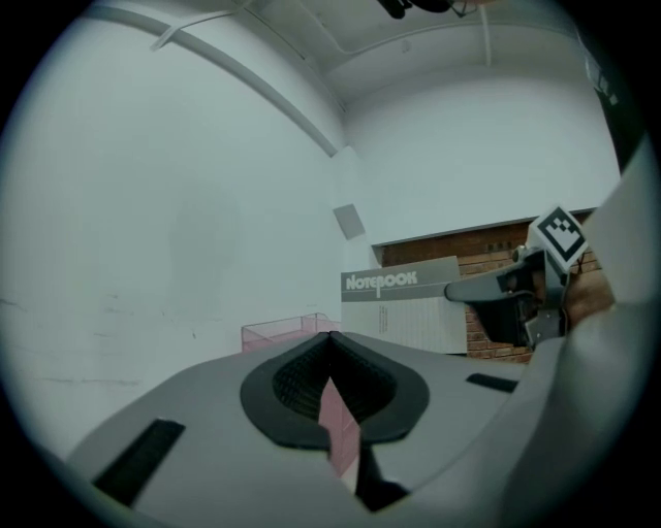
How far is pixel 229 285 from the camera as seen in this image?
40.2cm

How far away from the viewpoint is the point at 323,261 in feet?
2.575

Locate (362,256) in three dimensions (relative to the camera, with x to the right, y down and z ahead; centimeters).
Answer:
(19.6, -3.5, 93.3)

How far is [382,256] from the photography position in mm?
1054

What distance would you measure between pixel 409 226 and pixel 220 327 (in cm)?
97.6

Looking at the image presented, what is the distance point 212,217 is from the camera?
0.376 metres

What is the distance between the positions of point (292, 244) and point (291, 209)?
15.8 centimetres

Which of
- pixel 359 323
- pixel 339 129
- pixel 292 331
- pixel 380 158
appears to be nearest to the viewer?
pixel 359 323

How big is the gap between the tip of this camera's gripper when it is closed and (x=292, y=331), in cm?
45.3

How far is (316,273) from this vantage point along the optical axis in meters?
0.727

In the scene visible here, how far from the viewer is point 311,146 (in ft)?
2.712

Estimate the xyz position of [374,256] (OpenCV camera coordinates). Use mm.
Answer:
(290, -38, 990)

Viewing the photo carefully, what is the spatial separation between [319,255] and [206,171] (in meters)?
0.574

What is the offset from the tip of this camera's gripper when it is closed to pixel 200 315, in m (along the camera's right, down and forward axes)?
(-0.341, 0.084, 0.213)

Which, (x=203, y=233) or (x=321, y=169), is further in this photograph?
(x=321, y=169)

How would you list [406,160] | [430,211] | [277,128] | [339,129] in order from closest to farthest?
[277,128], [430,211], [406,160], [339,129]

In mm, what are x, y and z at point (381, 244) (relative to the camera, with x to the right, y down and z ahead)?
(327, -108, 950)

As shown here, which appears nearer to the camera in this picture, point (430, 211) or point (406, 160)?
point (430, 211)

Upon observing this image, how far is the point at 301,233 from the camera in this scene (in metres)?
0.676

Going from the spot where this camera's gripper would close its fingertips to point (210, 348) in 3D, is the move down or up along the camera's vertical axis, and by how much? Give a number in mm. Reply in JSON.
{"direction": "down", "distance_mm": 177}

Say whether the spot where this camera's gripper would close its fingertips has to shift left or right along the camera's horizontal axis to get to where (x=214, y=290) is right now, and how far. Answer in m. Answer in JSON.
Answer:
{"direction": "left", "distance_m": 0.322}

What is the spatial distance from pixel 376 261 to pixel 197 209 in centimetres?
95.9

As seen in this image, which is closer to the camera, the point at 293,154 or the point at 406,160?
the point at 293,154

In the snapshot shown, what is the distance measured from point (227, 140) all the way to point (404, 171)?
3.195 ft

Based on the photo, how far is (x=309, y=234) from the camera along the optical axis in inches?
28.39

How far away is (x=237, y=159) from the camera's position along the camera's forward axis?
0.442m

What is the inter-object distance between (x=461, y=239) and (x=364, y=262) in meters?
0.619
